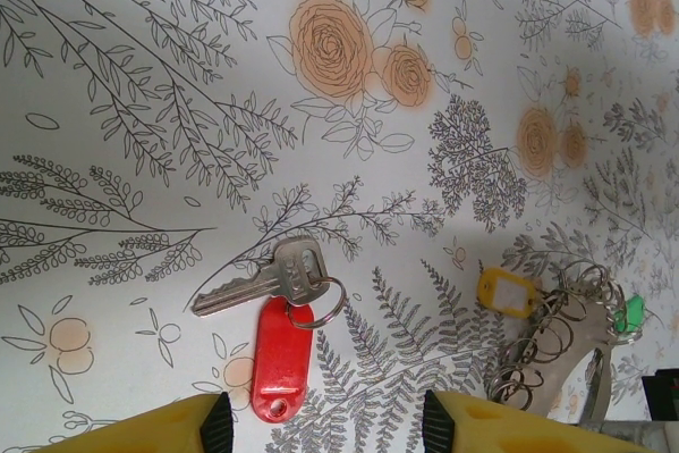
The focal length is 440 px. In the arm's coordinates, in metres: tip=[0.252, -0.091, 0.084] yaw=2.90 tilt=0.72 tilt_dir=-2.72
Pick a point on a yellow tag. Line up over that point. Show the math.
Yellow tag: pixel (506, 292)
Where the gripper would land: (209, 345)
Error right in the picture ≈ 0.169 m
Error up in the picture ≈ 0.004 m
Picture right, in the arm's axes = (cos(yaw), sin(yaw)) = (cos(2.90), sin(2.90)) = (-0.971, 0.239)
Picture up, in the arm's axes = (-sin(yaw), cos(yaw)) = (-0.239, -0.971)
Move = error right × picture right + error up × picture up = 0.169 × (-0.971, 0.239) + 0.004 × (-0.239, -0.971) = (-0.165, 0.037) m
Goal = tip + move = (0.252, -0.091) + (-0.165, 0.037) = (0.087, -0.054) m
Length of the move = √((-0.165)² + 0.037²) = 0.169 m
Already lined up (within 0.02 m)? 0.169 ≥ 0.02, so no
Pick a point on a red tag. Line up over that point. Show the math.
Red tag: pixel (280, 358)
Where the gripper would land: (209, 345)
Error right in the picture ≈ 0.026 m
Error up in the picture ≈ -0.008 m
Picture right, in the arm's axes = (cos(yaw), sin(yaw)) = (cos(2.90), sin(2.90)) = (-0.971, 0.239)
Picture up, in the arm's axes = (-sin(yaw), cos(yaw)) = (-0.239, -0.971)
Move = error right × picture right + error up × picture up = 0.026 × (-0.971, 0.239) + (-0.008) × (-0.239, -0.971) = (-0.023, 0.014) m
Goal = tip + move = (0.252, -0.091) + (-0.023, 0.014) = (0.229, -0.077) m
Length of the move = √((-0.023)² + 0.014²) = 0.027 m
Already lined up (within 0.02 m)? 0.027 ≥ 0.02, so no
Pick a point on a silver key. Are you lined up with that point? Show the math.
Silver key: pixel (260, 282)
Where the gripper would land: (209, 345)
Error right in the picture ≈ 0.019 m
Error up in the picture ≈ 0.021 m
Picture right, in the arm's axes = (cos(yaw), sin(yaw)) = (cos(2.90), sin(2.90)) = (-0.971, 0.239)
Picture up, in the arm's axes = (-sin(yaw), cos(yaw)) = (-0.239, -0.971)
Move = error right × picture right + error up × picture up = 0.019 × (-0.971, 0.239) + 0.021 × (-0.239, -0.971) = (-0.023, -0.016) m
Goal = tip + move = (0.252, -0.091) + (-0.023, -0.016) = (0.229, -0.107) m
Length of the move = √((-0.023)² + (-0.016)²) = 0.028 m
Lined up (within 0.02 m)? 0.028 ≥ 0.02, so no
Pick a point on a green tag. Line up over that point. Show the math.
Green tag: pixel (631, 315)
Where the gripper would land: (209, 345)
Error right in the picture ≈ 0.331 m
Error up in the picture ≈ -0.029 m, ignoring height (the point only appears above the landing spot because of the viewpoint)
Picture right, in the arm's axes = (cos(yaw), sin(yaw)) = (cos(2.90), sin(2.90)) = (-0.971, 0.239)
Picture up, in the arm's axes = (-sin(yaw), cos(yaw)) = (-0.239, -0.971)
Move = error right × picture right + error up × picture up = 0.331 × (-0.971, 0.239) + (-0.029) × (-0.239, -0.971) = (-0.314, 0.107) m
Goal = tip + move = (0.252, -0.091) + (-0.314, 0.107) = (-0.062, 0.016) m
Length of the move = √((-0.314)² + 0.107²) = 0.332 m
Already lined up (within 0.02 m)? 0.332 ≥ 0.02, so no
